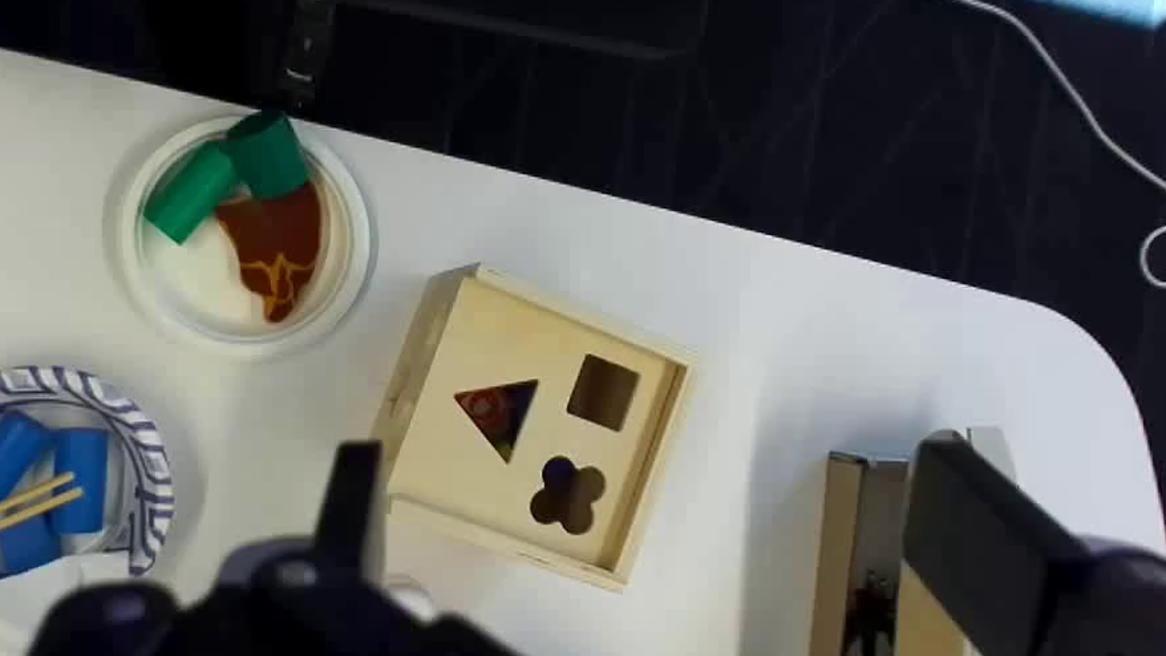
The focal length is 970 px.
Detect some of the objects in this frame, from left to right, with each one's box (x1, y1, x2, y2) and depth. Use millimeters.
- blue block: [49, 429, 109, 535], 596 mm
- white bowl: [109, 117, 373, 360], 619 mm
- brown toy food: [215, 183, 323, 324], 618 mm
- wooden shape sorter box: [375, 266, 691, 590], 543 mm

